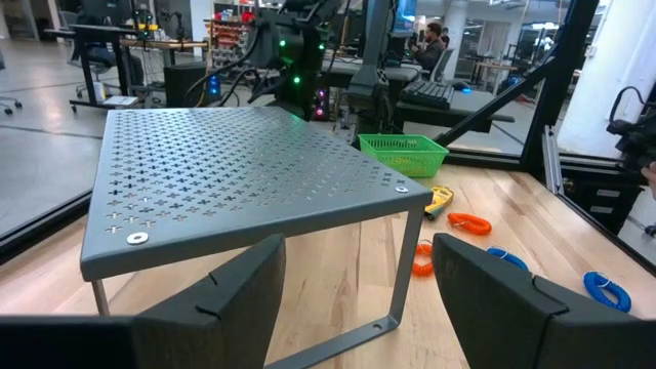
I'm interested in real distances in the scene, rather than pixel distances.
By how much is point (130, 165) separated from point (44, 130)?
382.4 cm

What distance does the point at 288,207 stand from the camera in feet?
0.644

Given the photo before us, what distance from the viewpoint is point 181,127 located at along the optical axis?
13.00 inches

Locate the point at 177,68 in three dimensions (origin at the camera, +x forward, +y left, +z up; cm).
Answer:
(331.6, 153.7, 120.4)

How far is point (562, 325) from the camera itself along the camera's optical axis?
2.19 inches

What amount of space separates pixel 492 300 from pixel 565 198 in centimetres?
66.7

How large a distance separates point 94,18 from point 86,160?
67.88 inches

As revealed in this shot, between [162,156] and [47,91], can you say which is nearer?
[162,156]

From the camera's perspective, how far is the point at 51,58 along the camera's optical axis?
4927 millimetres

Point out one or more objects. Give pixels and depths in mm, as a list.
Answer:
- grey stand (246, 175): 235 mm

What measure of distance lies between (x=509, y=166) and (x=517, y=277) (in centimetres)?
74.5

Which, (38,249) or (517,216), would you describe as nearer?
(38,249)

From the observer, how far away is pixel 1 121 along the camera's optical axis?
3.188 meters

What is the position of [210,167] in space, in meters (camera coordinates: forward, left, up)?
(0.244, 0.088, 0.015)

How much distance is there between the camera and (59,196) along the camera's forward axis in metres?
2.036

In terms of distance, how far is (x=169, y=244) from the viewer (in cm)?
15.7

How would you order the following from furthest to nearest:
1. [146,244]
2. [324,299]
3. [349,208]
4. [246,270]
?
[324,299]
[349,208]
[146,244]
[246,270]

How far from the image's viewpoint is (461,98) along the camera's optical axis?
1.147 meters
